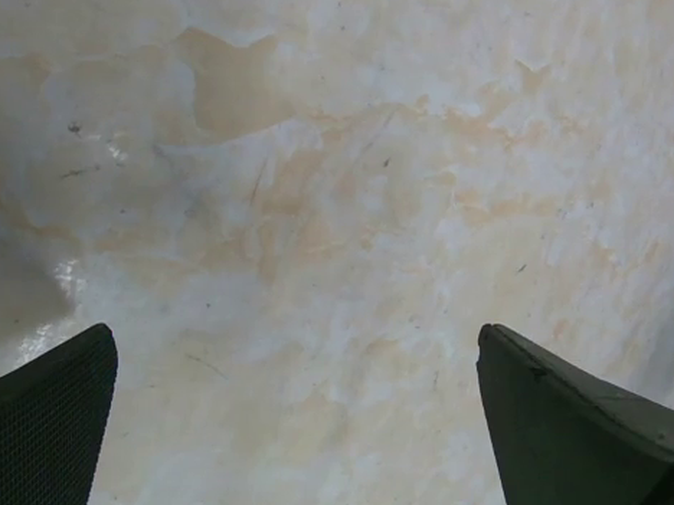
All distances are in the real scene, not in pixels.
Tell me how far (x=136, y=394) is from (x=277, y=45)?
107 millimetres

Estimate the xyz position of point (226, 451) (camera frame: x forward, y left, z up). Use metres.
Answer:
(0.207, 0.037, -0.067)

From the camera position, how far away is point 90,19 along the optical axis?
0.137 m

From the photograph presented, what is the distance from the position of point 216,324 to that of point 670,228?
359 mm

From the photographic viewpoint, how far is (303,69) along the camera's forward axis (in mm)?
182

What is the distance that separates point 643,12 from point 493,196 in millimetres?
133

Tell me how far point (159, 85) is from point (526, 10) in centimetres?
16.1

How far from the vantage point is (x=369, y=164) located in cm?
21.3

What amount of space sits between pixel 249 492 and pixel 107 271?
0.108 meters

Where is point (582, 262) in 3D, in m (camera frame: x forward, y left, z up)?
(0.353, -0.135, -0.006)

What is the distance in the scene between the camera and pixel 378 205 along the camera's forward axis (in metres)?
0.223

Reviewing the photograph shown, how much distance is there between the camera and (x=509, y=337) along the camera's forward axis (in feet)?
0.447

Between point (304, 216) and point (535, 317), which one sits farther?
point (535, 317)

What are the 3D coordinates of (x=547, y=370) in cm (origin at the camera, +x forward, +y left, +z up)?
(11.4, -3.8, -2.1)

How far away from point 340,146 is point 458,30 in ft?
0.214

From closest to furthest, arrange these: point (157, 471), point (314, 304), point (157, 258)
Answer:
point (157, 258) → point (157, 471) → point (314, 304)

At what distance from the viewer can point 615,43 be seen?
305 millimetres

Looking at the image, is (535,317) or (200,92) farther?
(535,317)

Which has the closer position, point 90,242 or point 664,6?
point 90,242

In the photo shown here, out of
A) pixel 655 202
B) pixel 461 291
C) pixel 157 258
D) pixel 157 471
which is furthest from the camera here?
pixel 655 202

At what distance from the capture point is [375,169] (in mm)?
216

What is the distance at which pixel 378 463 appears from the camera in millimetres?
275

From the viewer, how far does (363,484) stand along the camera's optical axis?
10.66 inches
